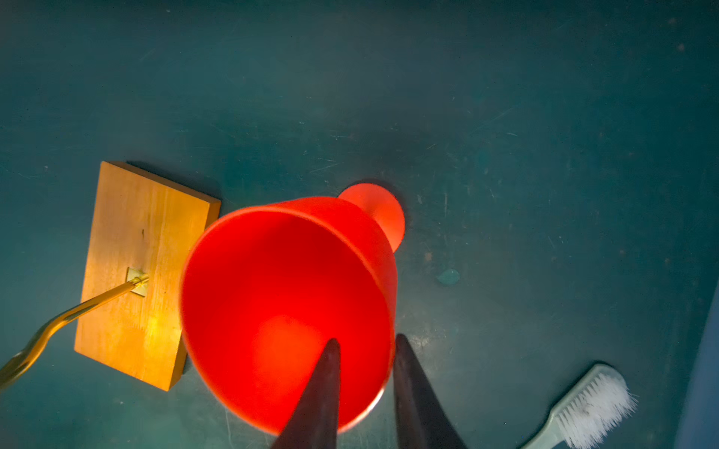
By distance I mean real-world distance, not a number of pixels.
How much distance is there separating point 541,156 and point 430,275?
0.14 meters

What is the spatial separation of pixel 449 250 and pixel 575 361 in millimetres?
163

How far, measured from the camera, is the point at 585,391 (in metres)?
0.25

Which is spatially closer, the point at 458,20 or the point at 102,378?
the point at 458,20

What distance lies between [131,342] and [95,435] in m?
0.18

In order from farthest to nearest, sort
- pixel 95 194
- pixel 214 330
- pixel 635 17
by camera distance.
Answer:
pixel 95 194
pixel 635 17
pixel 214 330

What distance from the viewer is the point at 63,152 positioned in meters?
0.28

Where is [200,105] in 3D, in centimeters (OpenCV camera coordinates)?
(-16.1, -9.8, 25.3)

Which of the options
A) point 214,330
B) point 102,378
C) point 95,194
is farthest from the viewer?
point 102,378

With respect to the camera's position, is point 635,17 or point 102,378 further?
point 102,378

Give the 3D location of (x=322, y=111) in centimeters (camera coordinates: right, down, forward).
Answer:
(-3.6, -8.8, 24.1)

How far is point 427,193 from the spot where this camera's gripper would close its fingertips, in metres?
0.17

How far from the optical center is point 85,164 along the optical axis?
27.6 cm

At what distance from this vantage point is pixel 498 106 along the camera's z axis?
0.22m

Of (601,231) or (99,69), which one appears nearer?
(601,231)

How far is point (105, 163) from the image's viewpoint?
0.824 ft

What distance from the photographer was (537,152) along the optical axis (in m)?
0.23

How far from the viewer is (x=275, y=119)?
0.810 feet

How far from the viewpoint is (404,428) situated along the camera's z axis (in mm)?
76

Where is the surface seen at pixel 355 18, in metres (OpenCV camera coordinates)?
(-0.005, -0.161, 0.226)

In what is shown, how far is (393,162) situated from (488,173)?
0.09 metres

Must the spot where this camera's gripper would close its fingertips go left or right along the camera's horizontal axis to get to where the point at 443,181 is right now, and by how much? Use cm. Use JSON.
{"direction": "right", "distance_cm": 7.8}

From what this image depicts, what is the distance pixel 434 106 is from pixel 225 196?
22.5 centimetres

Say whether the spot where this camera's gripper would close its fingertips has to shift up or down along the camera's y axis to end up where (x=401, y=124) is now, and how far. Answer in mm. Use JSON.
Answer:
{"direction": "up", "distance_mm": 125}

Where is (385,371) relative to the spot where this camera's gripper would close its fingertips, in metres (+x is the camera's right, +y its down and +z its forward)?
(0.009, 0.005, -0.001)

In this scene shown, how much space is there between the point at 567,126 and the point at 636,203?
90 mm

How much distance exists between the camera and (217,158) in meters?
0.26
